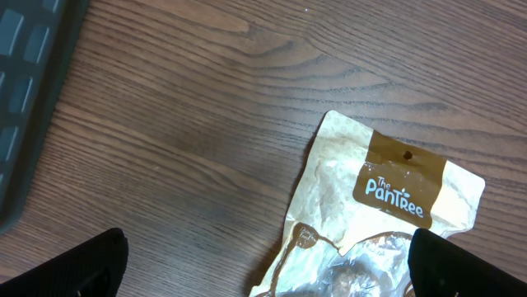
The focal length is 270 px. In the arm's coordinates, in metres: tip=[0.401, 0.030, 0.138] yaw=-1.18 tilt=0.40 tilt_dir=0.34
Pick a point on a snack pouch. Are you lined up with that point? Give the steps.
Snack pouch: at (380, 189)
Where the gripper would land: (260, 177)
Offset right in the image ≈ 0.097 m
Offset up in the image ≈ -0.005 m
Image right, in the arm's axes = (cos(yaw), sin(yaw)) = (cos(-1.18), sin(-1.18)) = (0.381, -0.925)
Image up, in the arm's axes = (-sin(yaw), cos(yaw)) = (0.925, 0.381)
Move = offset right × image right + offset up × image up = 0.097 × (0.381, -0.925) + (-0.005) × (0.925, 0.381) = (0.032, -0.092) m
New position = tip + move = (0.401, 0.030) + (0.032, -0.092) = (0.433, -0.062) m
Length of the move = √(0.032² + (-0.092)²) = 0.097 m
Lined up (within 0.02 m)? 0.097 ≥ 0.02, so no
